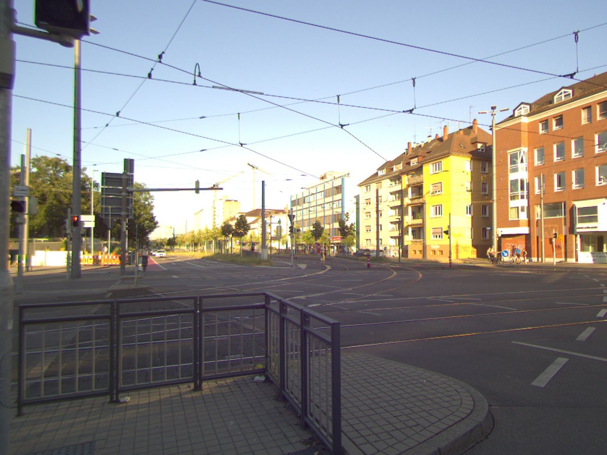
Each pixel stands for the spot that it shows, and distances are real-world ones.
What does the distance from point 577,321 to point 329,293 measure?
6.71 meters

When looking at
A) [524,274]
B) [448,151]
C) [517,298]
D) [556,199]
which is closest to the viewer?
[517,298]

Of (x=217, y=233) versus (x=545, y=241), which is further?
(x=217, y=233)

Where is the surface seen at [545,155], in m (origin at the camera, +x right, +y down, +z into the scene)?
(27.95, -8.04, 44.62)

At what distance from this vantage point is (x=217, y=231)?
67588 millimetres

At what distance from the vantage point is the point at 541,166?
45.0 metres

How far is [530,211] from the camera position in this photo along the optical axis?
46.2 meters

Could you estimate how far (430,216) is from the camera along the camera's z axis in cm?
6010

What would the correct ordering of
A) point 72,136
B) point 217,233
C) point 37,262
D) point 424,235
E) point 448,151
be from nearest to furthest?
point 72,136
point 37,262
point 448,151
point 424,235
point 217,233

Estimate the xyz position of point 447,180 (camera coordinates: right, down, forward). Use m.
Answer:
(21.21, -6.64, 56.90)

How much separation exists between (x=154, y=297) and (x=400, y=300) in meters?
7.32

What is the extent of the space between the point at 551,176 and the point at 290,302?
44.6m

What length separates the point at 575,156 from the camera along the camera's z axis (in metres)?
41.5

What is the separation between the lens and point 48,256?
3900 cm

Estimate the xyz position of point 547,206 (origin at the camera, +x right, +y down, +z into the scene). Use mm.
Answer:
(29585, -2397, 46852)

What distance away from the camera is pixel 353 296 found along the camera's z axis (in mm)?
11626

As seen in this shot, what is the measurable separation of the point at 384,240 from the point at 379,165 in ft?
49.4

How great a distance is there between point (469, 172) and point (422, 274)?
4388 cm

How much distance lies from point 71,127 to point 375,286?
1928 cm

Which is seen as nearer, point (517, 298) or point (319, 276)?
point (517, 298)

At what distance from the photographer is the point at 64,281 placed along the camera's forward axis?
17.2m

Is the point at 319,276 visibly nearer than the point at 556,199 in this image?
Yes

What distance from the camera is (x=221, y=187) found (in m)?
27.0
